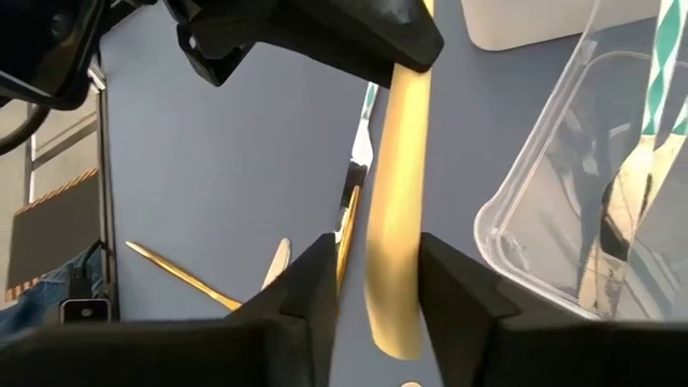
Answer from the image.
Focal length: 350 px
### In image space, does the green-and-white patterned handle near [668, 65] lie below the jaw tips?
no

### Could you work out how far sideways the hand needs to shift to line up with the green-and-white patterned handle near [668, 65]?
15.5 cm right

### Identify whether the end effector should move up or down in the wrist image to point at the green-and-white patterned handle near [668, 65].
up

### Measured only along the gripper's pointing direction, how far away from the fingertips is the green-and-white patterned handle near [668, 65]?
9.3 cm

